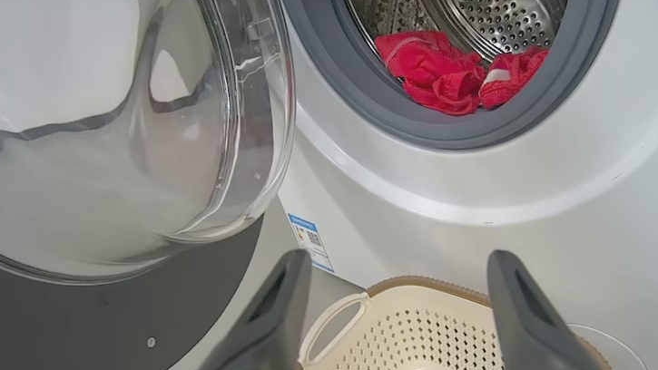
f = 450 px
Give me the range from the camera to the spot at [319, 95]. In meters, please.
0.537
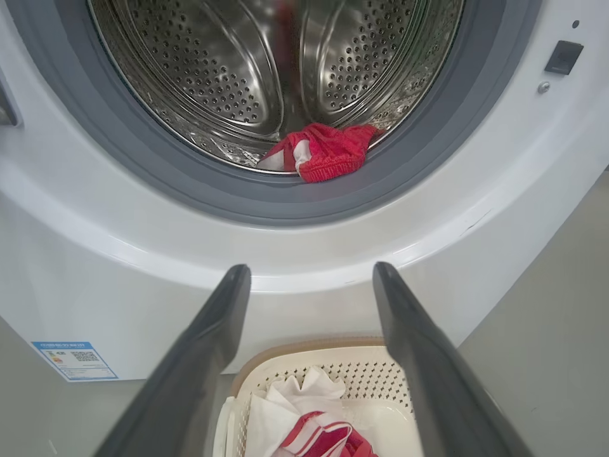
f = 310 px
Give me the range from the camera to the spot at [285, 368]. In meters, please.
0.413
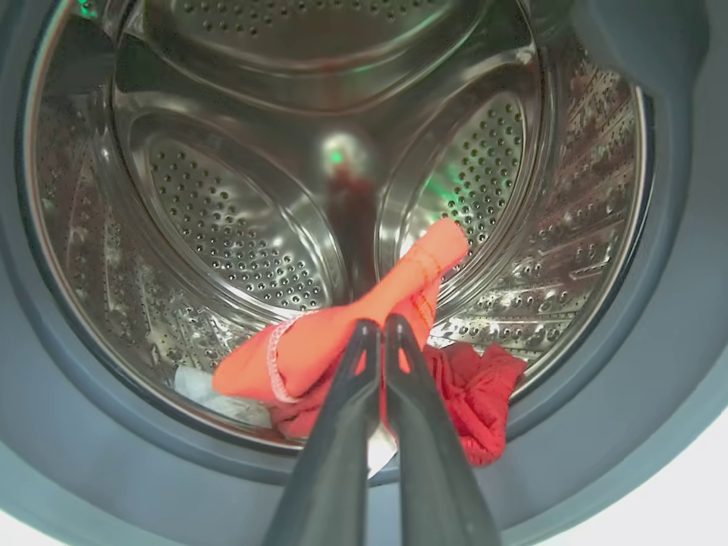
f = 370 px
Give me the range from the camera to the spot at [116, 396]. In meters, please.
0.216
